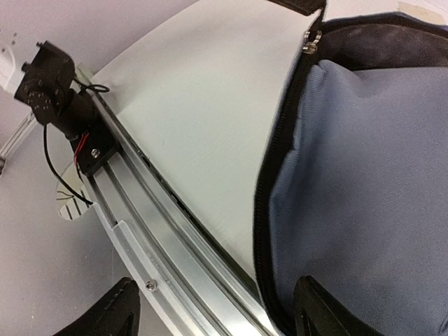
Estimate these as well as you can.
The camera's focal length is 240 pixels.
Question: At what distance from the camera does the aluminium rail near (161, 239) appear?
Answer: approximately 0.249 m

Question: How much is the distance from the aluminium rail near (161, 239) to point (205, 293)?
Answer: approximately 0.075 m

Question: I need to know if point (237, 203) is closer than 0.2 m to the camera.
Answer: no

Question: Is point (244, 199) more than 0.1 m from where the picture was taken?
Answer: yes

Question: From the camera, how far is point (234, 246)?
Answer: approximately 0.237 m

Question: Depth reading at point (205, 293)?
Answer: approximately 0.213 m

